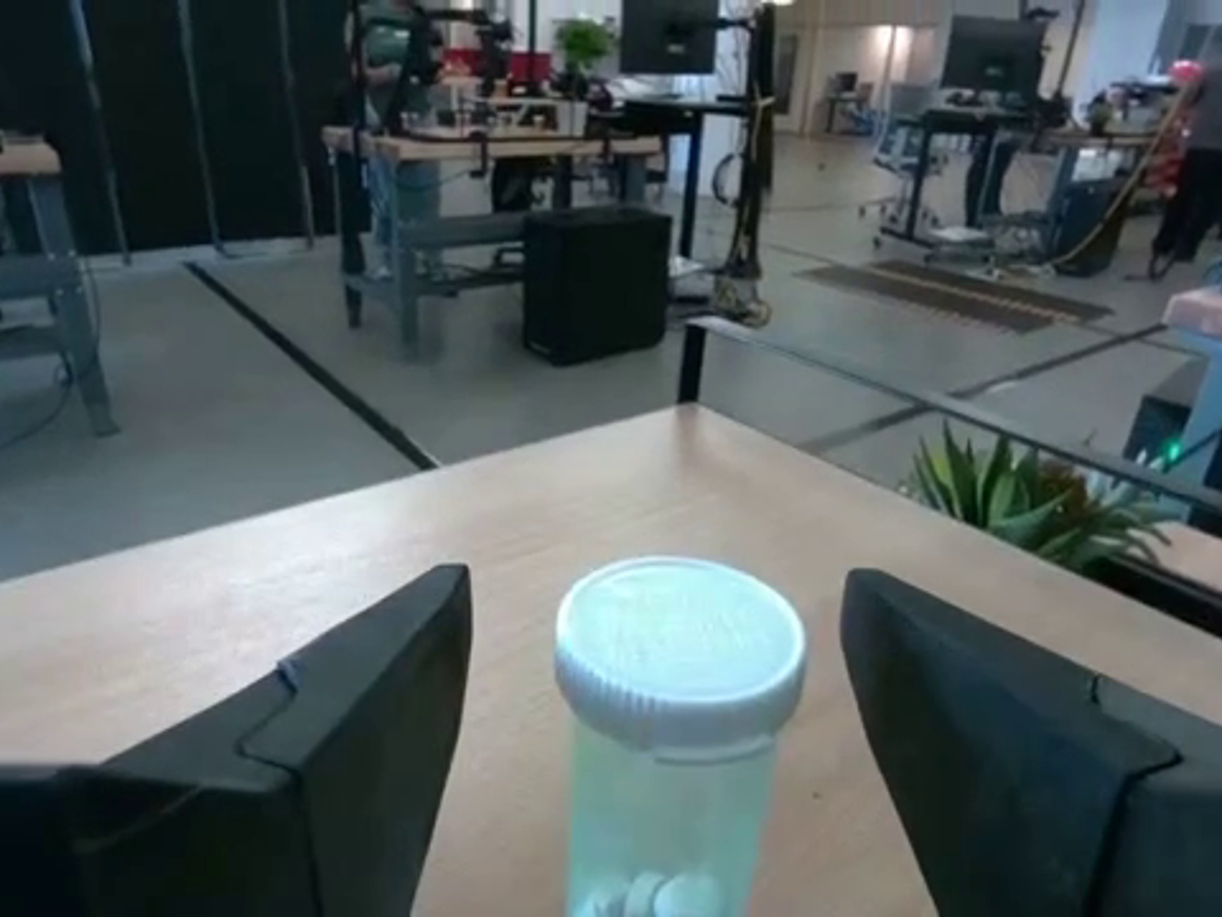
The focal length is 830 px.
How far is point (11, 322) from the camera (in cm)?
257.5
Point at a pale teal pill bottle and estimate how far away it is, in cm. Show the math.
Position in the image: (681, 645)
Edges: (574, 737), (775, 737)
Size in the image = 775 - 574 = 201 px
Real size ≈ 2.1 cm
Depth = focal length · real size / size in the image = 830 · 2.1 / 201 = 8.7 cm
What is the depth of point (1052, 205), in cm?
491.0
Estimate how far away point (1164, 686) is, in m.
0.17
